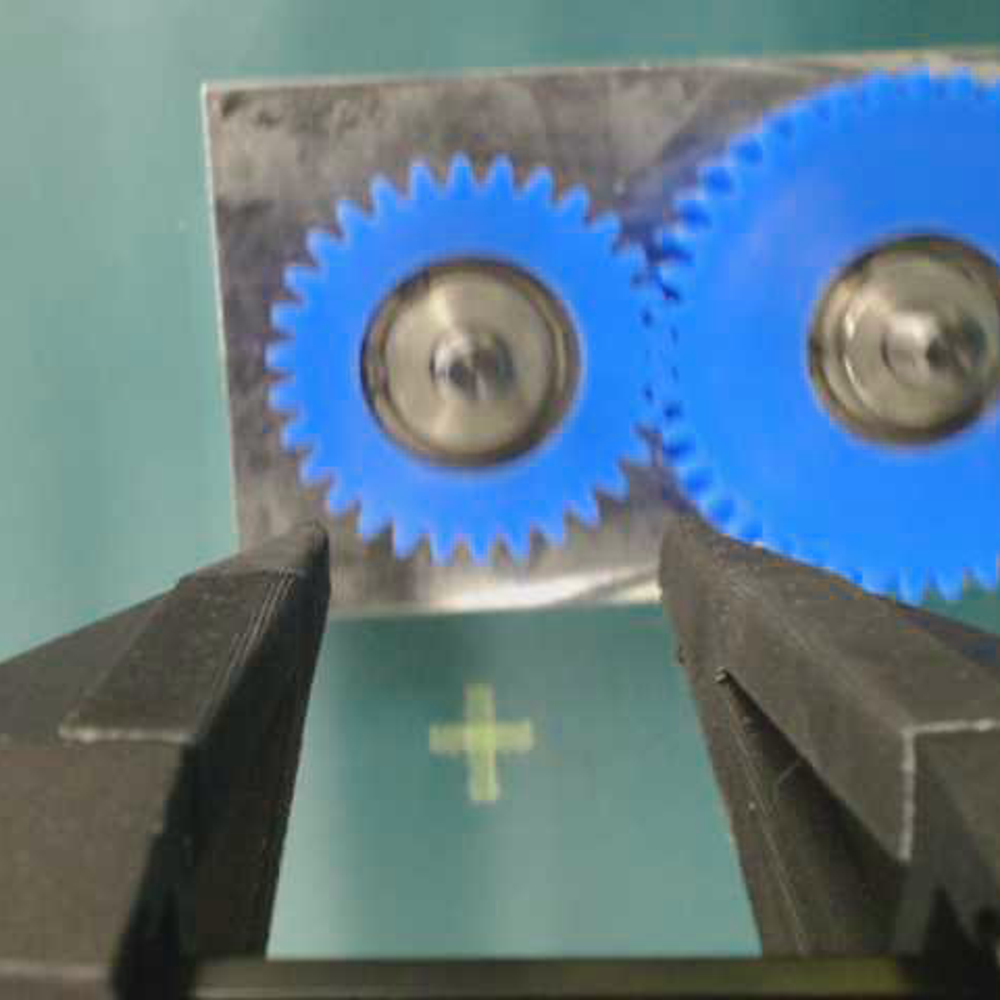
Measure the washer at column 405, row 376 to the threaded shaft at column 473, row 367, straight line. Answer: 1.7 cm
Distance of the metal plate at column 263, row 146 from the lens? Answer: 24.6 cm
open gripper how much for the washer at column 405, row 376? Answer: 3.5 cm
